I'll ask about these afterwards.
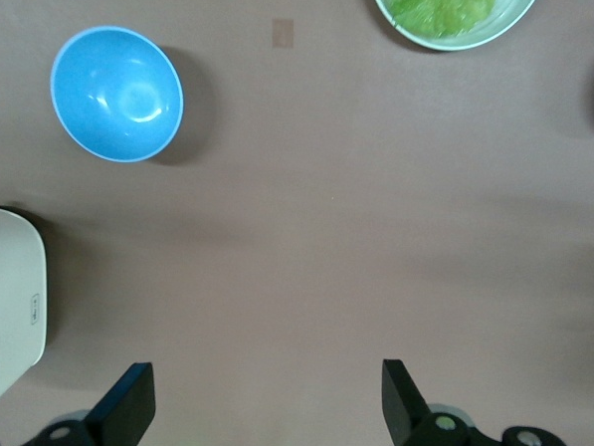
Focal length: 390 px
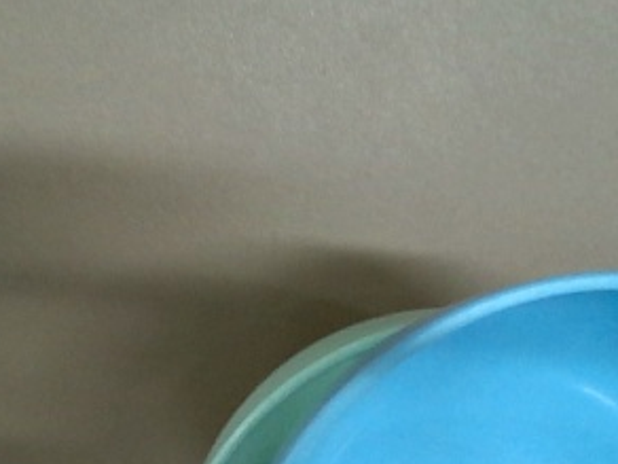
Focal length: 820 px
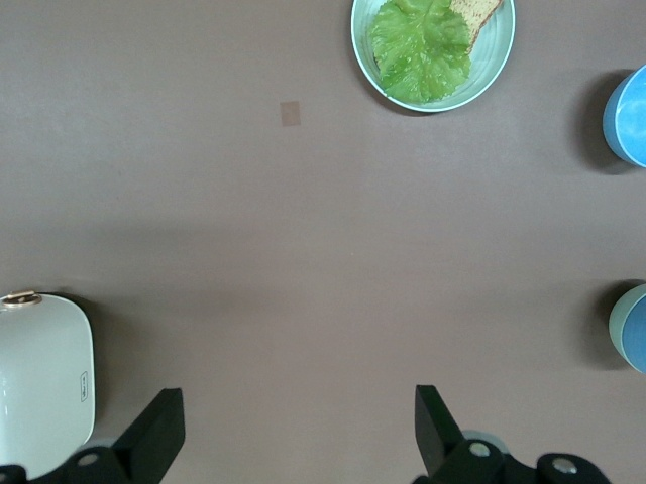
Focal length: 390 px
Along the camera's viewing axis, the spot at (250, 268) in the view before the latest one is 23 centimeters out.
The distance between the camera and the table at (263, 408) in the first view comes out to 59 centimeters.
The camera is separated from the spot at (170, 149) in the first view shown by 47 centimeters.
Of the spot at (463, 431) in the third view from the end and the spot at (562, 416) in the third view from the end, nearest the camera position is the spot at (463, 431) in the third view from the end.
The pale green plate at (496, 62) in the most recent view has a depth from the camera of 49 centimeters.
